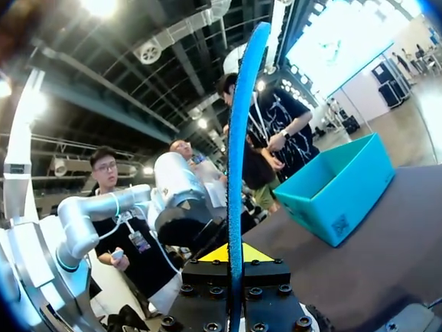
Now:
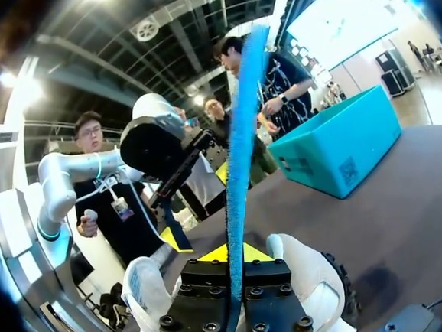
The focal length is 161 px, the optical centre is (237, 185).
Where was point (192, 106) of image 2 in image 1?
[196, 129]
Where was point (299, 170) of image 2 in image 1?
[300, 218]
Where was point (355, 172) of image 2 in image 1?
[346, 225]
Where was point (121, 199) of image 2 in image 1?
[138, 232]
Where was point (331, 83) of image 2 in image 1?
[331, 100]
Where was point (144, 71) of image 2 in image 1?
[148, 94]
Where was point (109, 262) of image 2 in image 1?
[118, 284]
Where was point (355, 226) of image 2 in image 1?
[340, 273]
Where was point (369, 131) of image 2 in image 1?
[362, 187]
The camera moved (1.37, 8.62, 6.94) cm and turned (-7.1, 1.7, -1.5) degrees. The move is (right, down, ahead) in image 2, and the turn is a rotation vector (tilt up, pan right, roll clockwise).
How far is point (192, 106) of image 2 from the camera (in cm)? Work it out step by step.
Same point in image 1: (196, 129)
Lens distortion: too large to triangulate
Depth: about 592.5 cm
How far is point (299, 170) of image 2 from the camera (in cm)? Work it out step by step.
Same point in image 1: (300, 218)
Lens distortion: too large to triangulate
Depth: about 41.1 cm
